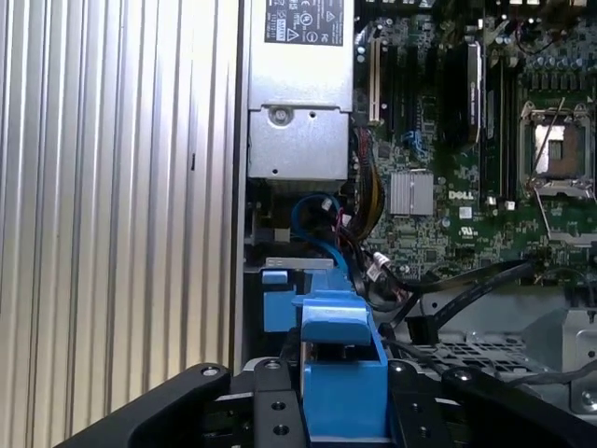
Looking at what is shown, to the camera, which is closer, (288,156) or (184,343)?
(288,156)

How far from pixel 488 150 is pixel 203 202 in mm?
296

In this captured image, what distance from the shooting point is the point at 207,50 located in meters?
0.396

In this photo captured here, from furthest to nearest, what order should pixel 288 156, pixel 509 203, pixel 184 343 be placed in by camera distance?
pixel 184 343
pixel 509 203
pixel 288 156

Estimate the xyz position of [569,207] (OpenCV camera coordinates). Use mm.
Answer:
(283, -21, 382)

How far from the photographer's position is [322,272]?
23.3 centimetres

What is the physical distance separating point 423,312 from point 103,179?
14.48 inches

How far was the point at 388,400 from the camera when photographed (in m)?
0.103

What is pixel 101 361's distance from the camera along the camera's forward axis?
38.2 centimetres

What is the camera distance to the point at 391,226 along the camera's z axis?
0.377m

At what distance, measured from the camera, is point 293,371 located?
0.116 m

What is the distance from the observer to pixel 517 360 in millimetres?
328

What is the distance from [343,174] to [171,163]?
9.18 inches

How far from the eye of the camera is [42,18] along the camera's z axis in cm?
39.0

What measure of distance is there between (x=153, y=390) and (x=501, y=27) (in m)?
0.443

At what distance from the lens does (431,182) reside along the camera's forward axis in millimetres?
371

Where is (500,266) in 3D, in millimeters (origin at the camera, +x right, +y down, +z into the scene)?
(125, 24, 228)

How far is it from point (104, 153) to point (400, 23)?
13.35 inches

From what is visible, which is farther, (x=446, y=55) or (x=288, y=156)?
(x=446, y=55)

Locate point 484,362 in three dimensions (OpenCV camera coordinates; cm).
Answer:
(16.4, 11.9, 32.4)

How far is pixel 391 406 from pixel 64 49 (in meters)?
0.467

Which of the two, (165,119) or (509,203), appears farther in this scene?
(165,119)

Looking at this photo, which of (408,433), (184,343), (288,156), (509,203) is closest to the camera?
(408,433)
